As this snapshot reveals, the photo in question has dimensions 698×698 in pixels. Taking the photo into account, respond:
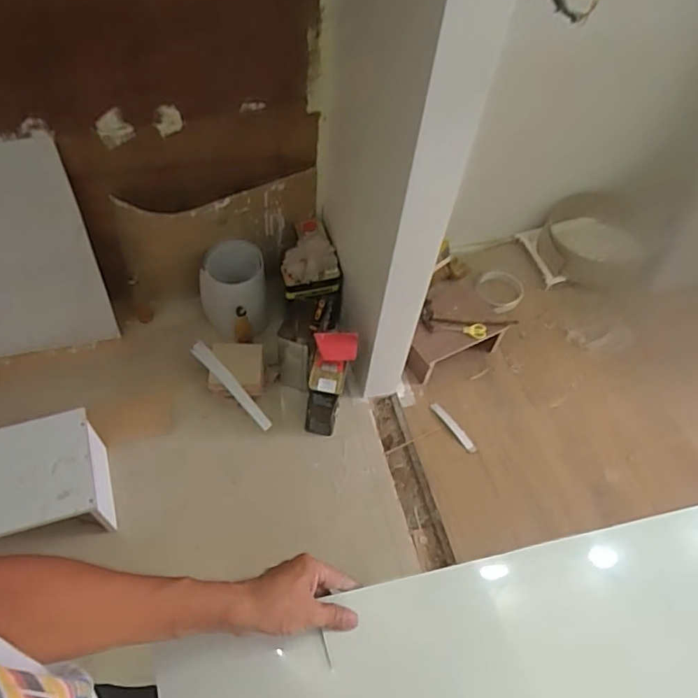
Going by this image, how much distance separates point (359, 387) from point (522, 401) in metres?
0.486

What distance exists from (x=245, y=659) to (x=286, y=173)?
1.280 metres

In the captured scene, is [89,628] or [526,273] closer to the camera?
[89,628]

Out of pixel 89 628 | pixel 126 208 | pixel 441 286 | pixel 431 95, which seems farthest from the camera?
pixel 441 286

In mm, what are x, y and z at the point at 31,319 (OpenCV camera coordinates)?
(-968, -88, 1582)

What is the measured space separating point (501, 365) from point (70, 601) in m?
1.526

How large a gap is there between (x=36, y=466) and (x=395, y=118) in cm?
125.6

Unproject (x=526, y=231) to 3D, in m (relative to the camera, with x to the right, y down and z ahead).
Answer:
(0.599, -0.396, 2.042)

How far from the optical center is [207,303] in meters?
1.613

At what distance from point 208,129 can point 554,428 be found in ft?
4.109

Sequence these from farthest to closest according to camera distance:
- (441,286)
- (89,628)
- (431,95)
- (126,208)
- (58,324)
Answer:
(441,286)
(58,324)
(126,208)
(431,95)
(89,628)

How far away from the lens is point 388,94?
1447 mm

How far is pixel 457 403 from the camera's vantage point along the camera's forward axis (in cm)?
167.8

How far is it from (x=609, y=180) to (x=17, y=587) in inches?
79.59

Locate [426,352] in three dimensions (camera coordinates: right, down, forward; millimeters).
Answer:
(219, 17, 1663)

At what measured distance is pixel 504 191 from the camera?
1.967 meters

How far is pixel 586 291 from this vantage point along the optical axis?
1.872 m

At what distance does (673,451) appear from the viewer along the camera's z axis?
1.550 m

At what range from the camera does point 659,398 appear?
1666 mm

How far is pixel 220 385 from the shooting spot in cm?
153.4

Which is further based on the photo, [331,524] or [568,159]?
[568,159]

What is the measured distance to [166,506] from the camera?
57.57 inches

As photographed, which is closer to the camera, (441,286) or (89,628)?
(89,628)
